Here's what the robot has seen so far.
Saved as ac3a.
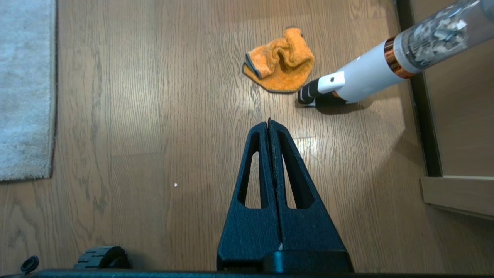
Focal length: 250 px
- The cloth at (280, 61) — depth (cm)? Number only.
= 62.1
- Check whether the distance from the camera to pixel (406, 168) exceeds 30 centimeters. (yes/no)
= yes
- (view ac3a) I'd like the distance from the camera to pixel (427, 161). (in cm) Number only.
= 58.3
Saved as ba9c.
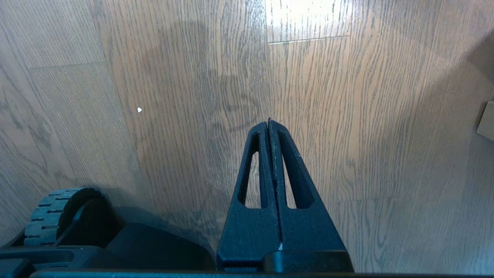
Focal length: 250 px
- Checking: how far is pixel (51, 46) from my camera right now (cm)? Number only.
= 37.8
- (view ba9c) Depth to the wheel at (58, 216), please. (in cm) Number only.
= 38.3
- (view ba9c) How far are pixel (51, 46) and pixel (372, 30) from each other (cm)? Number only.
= 49.2
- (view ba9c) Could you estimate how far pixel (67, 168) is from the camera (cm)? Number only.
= 46.9
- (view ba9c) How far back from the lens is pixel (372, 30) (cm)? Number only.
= 37.3
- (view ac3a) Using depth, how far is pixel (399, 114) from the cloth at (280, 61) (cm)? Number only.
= 32.6
